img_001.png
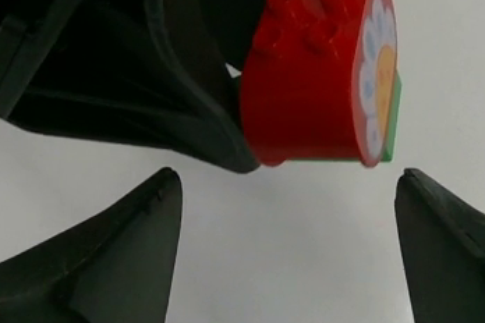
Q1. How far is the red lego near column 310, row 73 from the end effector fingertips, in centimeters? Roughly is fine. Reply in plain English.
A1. Roughly 3 cm.

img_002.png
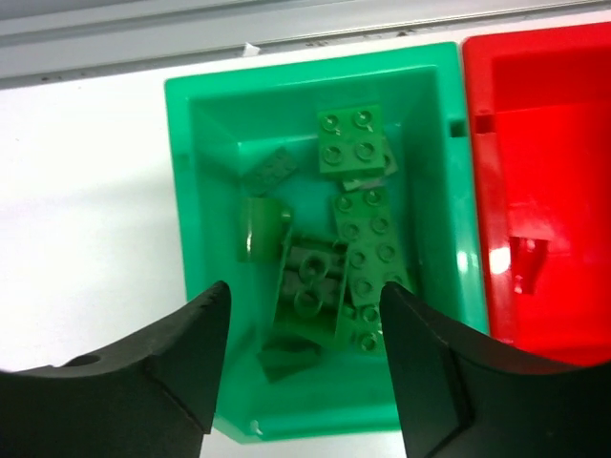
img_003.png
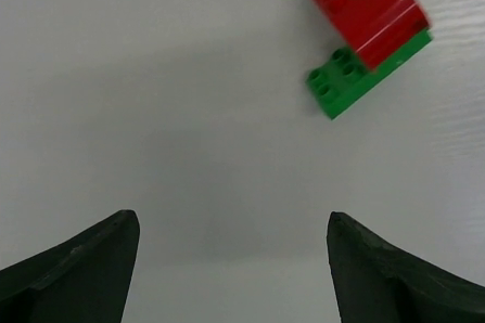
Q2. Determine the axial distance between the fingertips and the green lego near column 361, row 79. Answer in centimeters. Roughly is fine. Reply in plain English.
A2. Estimated 9 cm.

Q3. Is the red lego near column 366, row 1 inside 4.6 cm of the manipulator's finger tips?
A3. No.

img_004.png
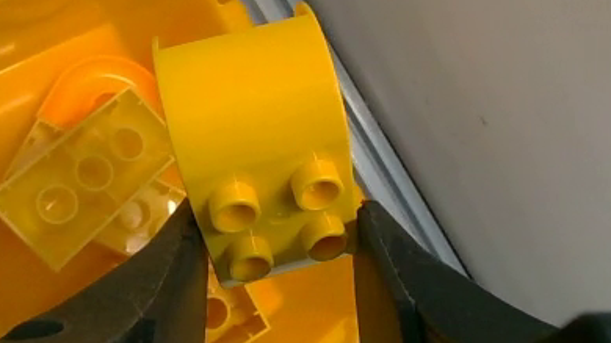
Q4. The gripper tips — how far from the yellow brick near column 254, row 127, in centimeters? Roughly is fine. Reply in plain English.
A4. The gap is 4 cm.

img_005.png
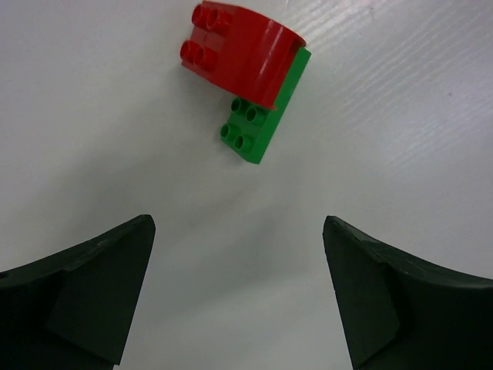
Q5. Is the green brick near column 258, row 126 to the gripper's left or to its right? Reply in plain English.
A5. From what I can see, right.

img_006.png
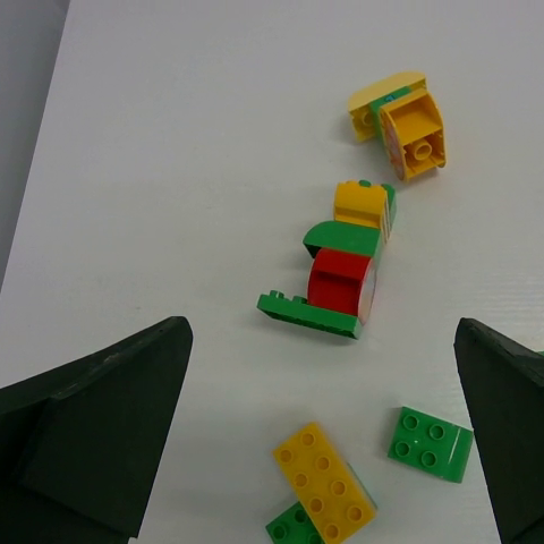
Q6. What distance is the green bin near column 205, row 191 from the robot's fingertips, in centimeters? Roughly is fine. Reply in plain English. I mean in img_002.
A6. About 6 cm straight-line.

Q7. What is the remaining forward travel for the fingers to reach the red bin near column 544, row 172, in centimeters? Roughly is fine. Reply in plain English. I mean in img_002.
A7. 9 cm.

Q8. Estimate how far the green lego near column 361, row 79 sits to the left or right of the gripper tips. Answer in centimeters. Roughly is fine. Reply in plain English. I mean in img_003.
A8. Something like 6 cm to the right.

